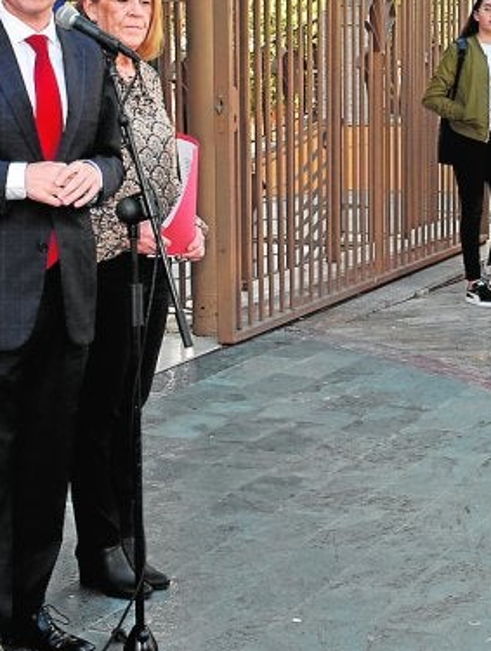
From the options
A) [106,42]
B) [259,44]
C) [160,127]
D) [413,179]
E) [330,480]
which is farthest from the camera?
[413,179]

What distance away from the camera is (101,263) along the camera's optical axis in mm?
4907

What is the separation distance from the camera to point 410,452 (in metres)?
6.86

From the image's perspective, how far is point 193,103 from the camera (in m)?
8.69

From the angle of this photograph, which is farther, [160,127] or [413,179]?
[413,179]

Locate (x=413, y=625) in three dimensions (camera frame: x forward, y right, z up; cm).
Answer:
(489, 49, -88)

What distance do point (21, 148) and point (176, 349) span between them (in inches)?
181

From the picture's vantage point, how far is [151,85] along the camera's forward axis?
16.4 feet

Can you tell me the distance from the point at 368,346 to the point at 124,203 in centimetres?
498

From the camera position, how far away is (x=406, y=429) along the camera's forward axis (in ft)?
23.7

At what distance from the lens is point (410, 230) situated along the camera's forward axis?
11394 millimetres

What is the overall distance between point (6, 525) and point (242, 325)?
15.5 ft

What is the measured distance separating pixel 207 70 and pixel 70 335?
14.8 feet

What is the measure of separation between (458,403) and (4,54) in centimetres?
400

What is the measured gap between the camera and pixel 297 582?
5.28 metres

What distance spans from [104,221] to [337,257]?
17.7ft

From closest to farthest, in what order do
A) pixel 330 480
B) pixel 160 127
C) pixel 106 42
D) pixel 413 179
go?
pixel 106 42 < pixel 160 127 < pixel 330 480 < pixel 413 179

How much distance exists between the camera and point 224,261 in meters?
8.77

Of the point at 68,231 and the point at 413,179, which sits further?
the point at 413,179

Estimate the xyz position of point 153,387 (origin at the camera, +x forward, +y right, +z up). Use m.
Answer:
(7.92, -0.44, -0.30)

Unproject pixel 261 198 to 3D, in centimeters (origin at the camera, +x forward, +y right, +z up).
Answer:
(915, 9, 70)

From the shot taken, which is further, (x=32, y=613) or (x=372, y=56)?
(x=372, y=56)

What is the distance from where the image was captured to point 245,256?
9107mm
